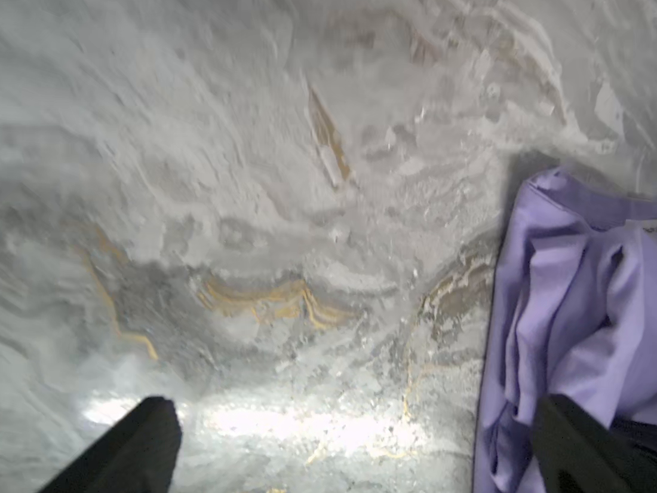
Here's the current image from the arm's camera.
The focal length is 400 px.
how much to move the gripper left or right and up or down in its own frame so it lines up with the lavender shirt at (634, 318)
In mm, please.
right by 147 mm / down by 63 mm
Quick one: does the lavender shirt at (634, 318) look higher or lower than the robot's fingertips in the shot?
higher
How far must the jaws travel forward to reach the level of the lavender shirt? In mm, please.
around 100 mm
